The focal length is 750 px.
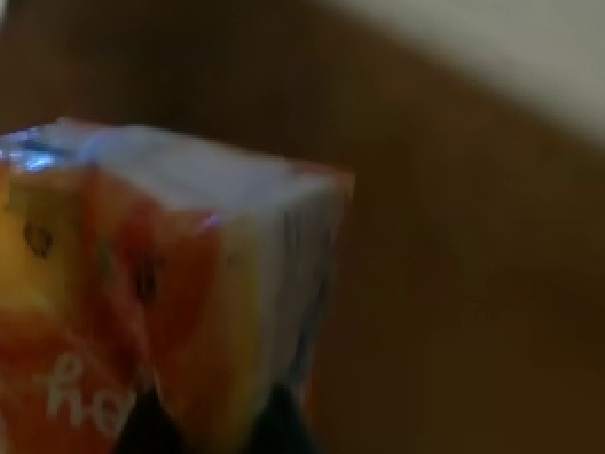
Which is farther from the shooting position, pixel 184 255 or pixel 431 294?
pixel 431 294

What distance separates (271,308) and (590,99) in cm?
55.1

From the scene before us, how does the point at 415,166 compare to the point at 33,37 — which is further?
the point at 415,166

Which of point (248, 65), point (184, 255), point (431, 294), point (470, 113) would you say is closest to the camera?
point (184, 255)

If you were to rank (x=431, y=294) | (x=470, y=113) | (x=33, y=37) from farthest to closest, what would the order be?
(x=470, y=113)
(x=431, y=294)
(x=33, y=37)

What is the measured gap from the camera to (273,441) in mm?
79

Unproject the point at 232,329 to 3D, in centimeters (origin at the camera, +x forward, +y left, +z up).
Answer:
(8.5, 0.8, -1.1)

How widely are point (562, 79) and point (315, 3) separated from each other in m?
0.196

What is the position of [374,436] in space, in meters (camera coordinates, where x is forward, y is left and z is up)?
(0.479, -0.042, -0.129)

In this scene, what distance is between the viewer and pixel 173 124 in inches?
16.98

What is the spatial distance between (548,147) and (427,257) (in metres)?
0.152

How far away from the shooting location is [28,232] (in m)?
0.099

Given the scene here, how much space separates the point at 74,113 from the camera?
40.0 cm

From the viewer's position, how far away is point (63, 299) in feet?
0.327

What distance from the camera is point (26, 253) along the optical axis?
0.329ft

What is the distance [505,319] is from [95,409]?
47.7cm

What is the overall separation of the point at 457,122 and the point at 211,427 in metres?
0.489

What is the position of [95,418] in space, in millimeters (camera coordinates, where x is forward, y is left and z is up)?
(104, 29, -27)

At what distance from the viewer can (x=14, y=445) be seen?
11.3 centimetres

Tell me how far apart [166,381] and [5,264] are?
3.4 centimetres

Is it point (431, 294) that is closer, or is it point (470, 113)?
point (431, 294)

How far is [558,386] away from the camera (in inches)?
22.28

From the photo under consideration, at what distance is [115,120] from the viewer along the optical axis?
0.412 metres
